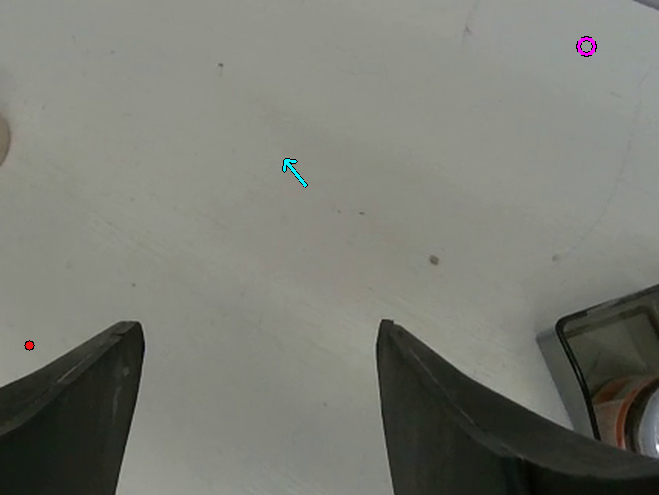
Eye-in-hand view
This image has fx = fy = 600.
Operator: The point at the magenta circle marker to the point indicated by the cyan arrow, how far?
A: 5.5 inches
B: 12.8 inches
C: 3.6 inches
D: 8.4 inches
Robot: D
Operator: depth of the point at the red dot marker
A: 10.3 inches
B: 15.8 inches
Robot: B
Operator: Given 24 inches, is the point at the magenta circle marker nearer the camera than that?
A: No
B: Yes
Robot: B
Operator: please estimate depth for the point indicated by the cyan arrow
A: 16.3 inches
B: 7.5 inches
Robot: A
